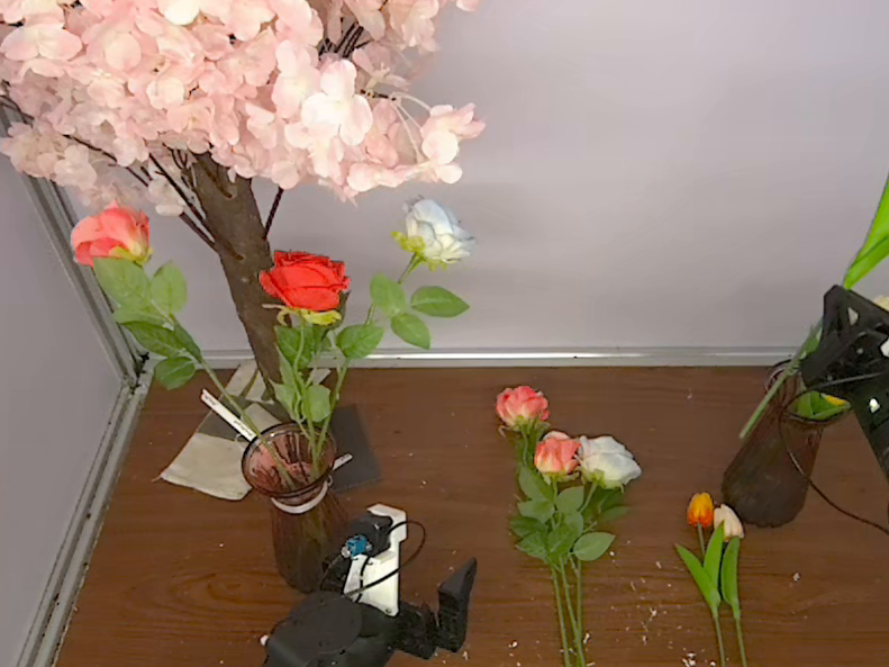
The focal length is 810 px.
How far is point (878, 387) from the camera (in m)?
0.603
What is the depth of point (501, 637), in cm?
95.1
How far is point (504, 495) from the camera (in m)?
1.082
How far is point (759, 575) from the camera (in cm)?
100.3
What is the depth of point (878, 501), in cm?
107.1
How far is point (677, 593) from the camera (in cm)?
98.5
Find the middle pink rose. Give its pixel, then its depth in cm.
(556, 456), 105.5 cm
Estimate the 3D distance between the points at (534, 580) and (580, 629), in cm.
8.7
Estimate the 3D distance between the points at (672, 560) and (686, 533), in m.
0.043
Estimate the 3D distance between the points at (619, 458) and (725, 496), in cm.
14.5
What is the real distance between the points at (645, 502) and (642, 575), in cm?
10.4
